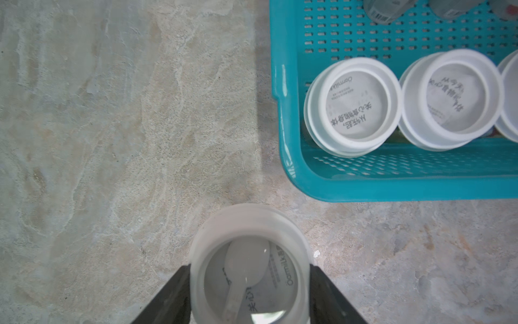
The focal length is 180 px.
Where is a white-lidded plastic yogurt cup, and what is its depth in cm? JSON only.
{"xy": [353, 101], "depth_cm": 14.4}
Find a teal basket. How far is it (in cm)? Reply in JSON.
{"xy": [322, 31], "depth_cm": 20.9}
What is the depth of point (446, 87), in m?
0.142
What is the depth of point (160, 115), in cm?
21.4
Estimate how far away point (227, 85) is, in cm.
21.3
